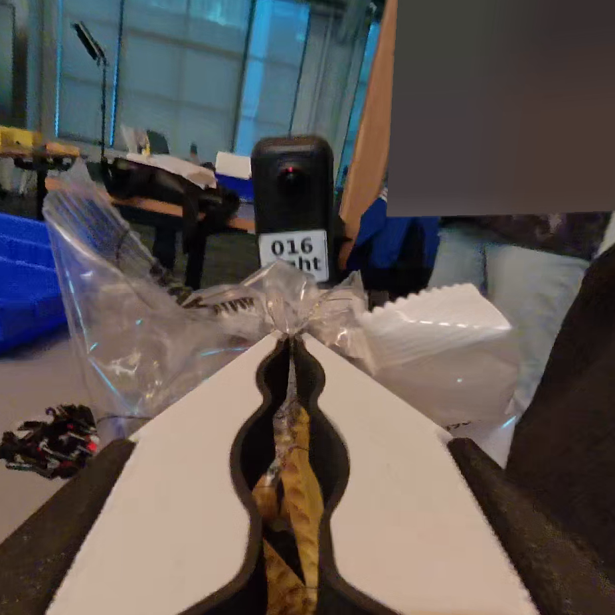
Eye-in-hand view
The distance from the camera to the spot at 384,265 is 2579 mm.
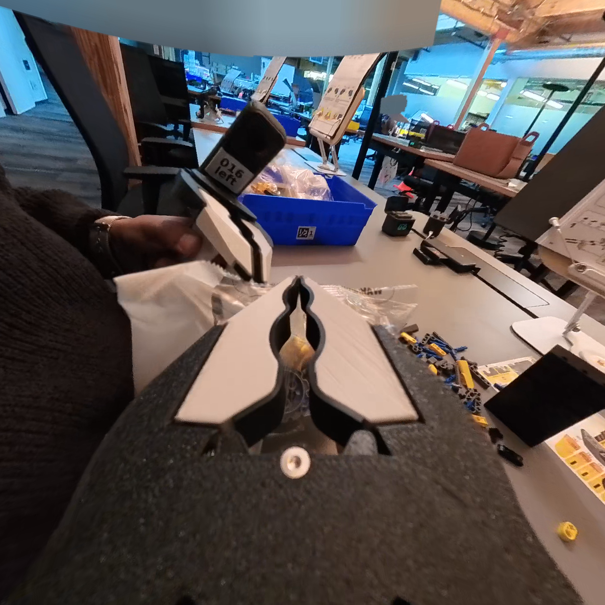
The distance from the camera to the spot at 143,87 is 1781 mm.
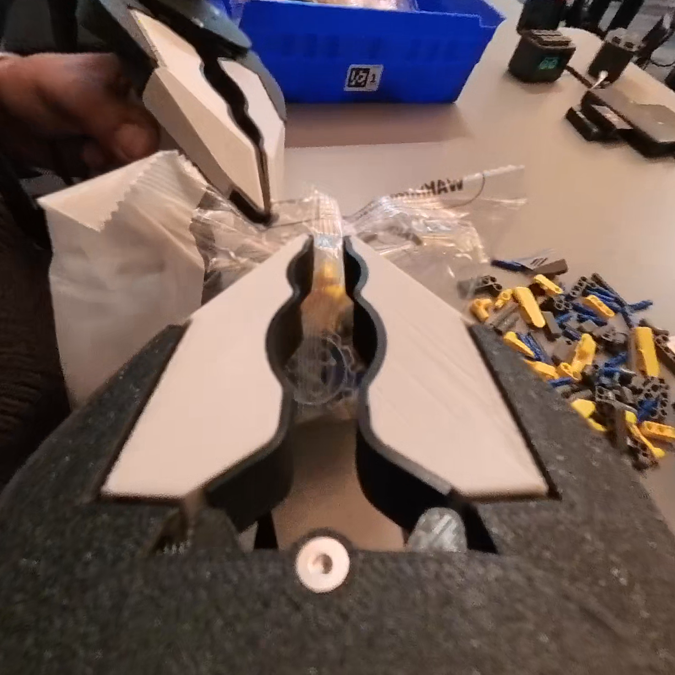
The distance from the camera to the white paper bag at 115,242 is 126 mm.
